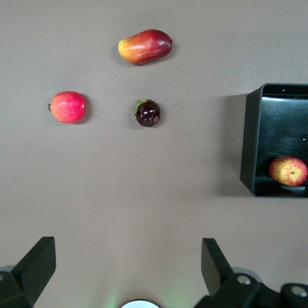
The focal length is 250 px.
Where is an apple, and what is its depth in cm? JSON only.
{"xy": [287, 171], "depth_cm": 56.0}
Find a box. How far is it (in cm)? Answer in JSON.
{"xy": [249, 142], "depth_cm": 57.3}
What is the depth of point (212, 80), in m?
0.601
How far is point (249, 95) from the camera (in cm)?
58.1
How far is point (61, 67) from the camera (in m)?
0.609
